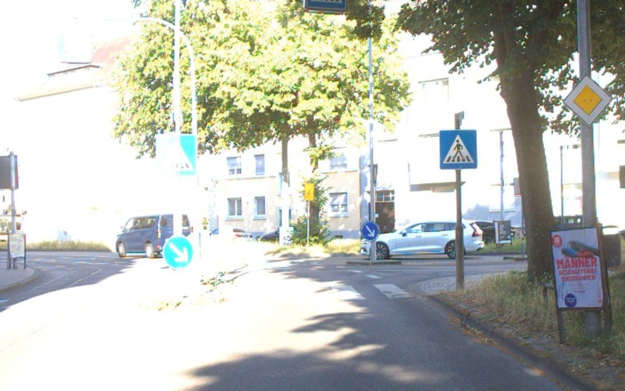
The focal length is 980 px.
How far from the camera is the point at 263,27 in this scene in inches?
1877

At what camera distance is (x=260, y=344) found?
1235 centimetres

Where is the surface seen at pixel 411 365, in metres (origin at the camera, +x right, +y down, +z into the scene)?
(1.08, 1.75, 10.63)

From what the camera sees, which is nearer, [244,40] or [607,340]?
[607,340]

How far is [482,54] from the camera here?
18673 mm

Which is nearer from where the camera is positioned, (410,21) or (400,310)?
(400,310)

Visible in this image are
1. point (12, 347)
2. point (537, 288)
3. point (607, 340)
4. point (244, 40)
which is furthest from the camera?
point (244, 40)

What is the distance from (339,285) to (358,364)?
11935 mm

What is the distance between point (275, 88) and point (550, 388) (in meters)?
34.8

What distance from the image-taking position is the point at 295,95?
43.1 meters

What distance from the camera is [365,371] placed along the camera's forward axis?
10.2 metres

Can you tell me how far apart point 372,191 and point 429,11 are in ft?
161

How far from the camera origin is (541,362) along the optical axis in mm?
10556

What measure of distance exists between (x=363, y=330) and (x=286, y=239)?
35931mm

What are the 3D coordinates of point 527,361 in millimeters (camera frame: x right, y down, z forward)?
(2363, 1746, 10818)

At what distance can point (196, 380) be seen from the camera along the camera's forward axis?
9411mm

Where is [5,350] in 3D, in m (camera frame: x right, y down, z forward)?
(-3.82, 1.84, 12.22)

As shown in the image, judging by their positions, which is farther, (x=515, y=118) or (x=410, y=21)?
(x=410, y=21)

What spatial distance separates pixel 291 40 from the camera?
4497cm

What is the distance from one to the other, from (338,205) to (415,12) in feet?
165

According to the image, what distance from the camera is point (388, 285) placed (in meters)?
22.5

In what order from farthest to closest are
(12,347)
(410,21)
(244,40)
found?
(244,40) > (410,21) > (12,347)

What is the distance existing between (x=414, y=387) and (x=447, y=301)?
310 inches
